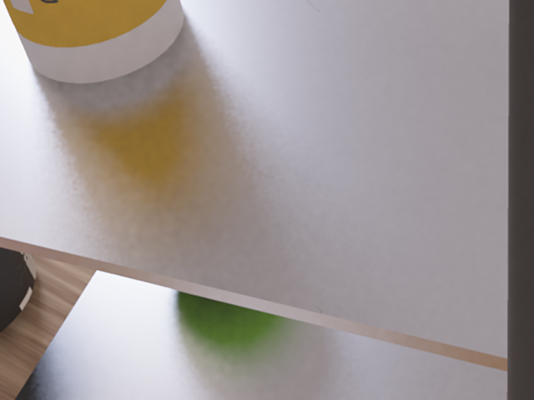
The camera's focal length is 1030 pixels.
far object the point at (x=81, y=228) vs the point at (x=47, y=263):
The point at (x=47, y=263)
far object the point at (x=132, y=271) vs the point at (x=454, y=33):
The point at (x=454, y=33)
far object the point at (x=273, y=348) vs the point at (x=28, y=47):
The point at (x=273, y=348)
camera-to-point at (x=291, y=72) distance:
32.2 centimetres
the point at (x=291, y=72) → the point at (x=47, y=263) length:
22.5 centimetres
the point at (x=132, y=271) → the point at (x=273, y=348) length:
17.1 centimetres
